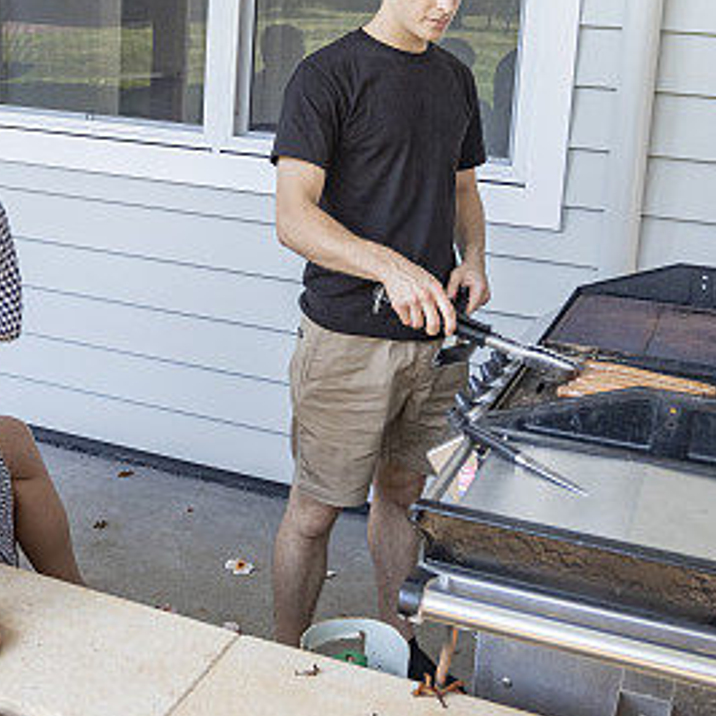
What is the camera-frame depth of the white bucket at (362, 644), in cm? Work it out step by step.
Edges: (303, 635), (410, 666)
Real size parallel to the image plane ≈ 20.5 cm
Size in pixels = √((410 − 303)² + (666 − 635)²) = 111 px
Focal length ≈ 1050 px
Depth = focal length × real size / size in pixels = 1050 × 20.5 / 111 = 193.9 cm
